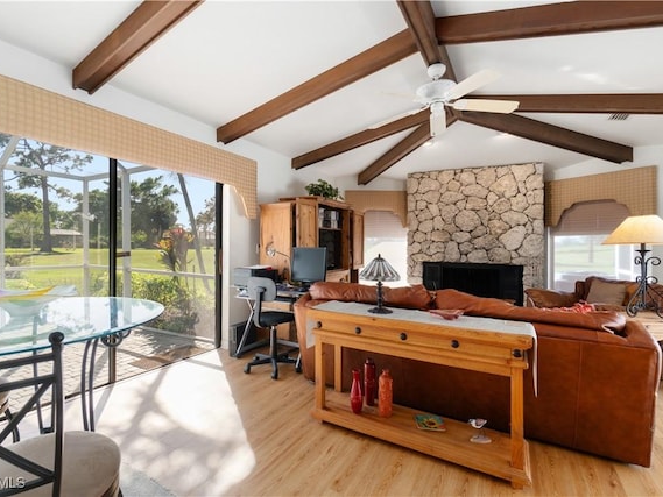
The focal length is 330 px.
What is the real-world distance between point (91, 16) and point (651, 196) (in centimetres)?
569

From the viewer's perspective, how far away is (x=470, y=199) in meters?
5.70

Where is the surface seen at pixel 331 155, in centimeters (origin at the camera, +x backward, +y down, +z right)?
(-462, -129, -1)

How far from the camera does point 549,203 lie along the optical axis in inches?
210

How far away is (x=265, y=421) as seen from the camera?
7.52ft

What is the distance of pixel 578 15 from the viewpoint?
82.9 inches

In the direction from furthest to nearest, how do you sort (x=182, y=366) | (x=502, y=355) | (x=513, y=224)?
1. (x=513, y=224)
2. (x=182, y=366)
3. (x=502, y=355)

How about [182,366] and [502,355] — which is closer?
[502,355]

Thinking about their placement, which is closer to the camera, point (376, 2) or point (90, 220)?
point (376, 2)

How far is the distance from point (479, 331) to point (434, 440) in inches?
27.8

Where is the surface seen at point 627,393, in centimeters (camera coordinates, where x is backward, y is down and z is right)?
(-187, 79, 159)

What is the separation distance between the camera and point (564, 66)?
282 centimetres

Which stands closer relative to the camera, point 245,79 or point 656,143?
point 245,79

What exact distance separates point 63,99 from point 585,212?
6.20 meters

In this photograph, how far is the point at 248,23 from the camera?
85.0 inches

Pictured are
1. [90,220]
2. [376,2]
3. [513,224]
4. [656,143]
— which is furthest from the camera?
[513,224]

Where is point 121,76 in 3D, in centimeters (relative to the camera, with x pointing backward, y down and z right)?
(-248, -131, -160)

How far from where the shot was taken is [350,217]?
5384mm

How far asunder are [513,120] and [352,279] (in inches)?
124

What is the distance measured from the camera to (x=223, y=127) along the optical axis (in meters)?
3.49

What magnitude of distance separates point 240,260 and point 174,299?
0.87 metres

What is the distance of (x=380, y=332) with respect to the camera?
81.1 inches

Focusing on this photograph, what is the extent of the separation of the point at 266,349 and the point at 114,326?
2744 millimetres
